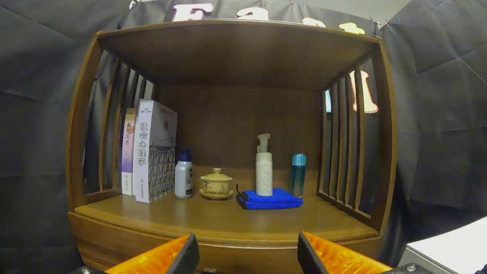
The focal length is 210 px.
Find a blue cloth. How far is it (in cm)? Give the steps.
Pixel: (283, 200)
Opposite edges: (239, 199), (298, 197)
Span in the image = √((298 − 239)² + (199 − 197)²) = 59 px
Actual span ≈ 13.5 cm
Distance = focal length × actual span / span in the image = 210 × 13.5 / 59 = 48.1 cm
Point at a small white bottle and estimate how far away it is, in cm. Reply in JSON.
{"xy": [184, 191], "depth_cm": 51.9}
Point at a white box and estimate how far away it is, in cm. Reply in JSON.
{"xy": [155, 131], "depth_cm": 48.5}
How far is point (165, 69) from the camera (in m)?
0.536
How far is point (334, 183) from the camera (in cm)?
55.9
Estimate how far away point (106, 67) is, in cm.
92.2
